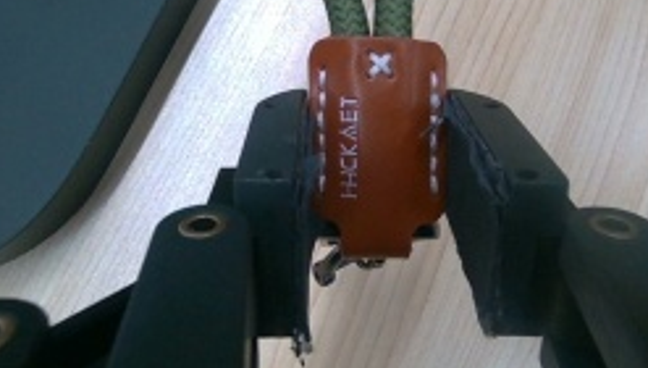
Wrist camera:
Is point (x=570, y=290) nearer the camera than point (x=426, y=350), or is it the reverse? point (x=570, y=290)
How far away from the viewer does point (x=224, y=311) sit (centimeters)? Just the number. 6
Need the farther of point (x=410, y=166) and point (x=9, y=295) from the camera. point (x=9, y=295)
